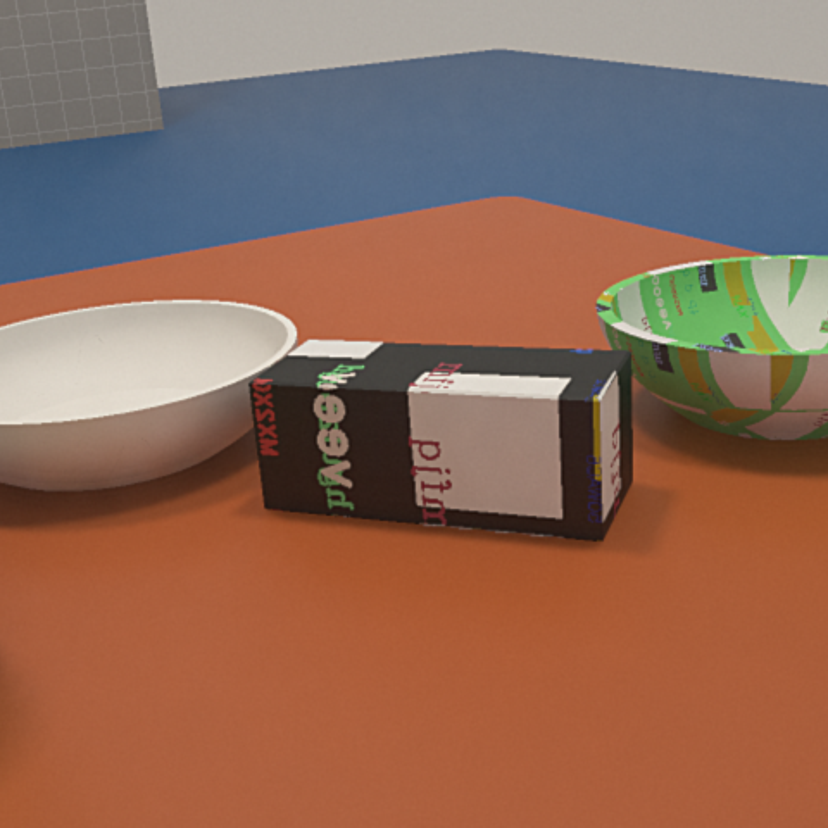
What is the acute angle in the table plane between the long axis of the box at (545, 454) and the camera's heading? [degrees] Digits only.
68
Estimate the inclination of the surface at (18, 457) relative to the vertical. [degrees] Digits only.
25
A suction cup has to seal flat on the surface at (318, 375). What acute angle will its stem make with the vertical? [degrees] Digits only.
1
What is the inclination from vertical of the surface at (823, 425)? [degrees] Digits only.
47
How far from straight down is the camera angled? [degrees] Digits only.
70
